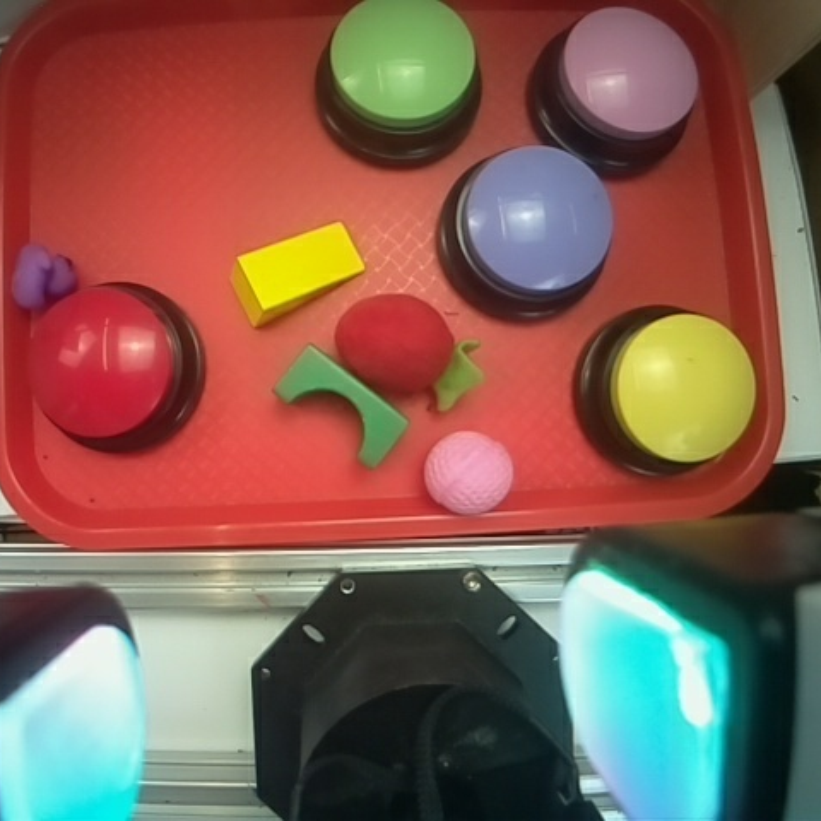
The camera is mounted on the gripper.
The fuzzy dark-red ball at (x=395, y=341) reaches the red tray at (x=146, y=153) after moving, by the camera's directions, 5.1 inches left, 4.2 inches up and 1.6 inches forward.
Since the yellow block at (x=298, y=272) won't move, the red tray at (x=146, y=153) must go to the right in the image to meet it.
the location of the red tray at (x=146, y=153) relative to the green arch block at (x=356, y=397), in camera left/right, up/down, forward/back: 4.4 inches left, 5.2 inches up and 1.2 inches forward
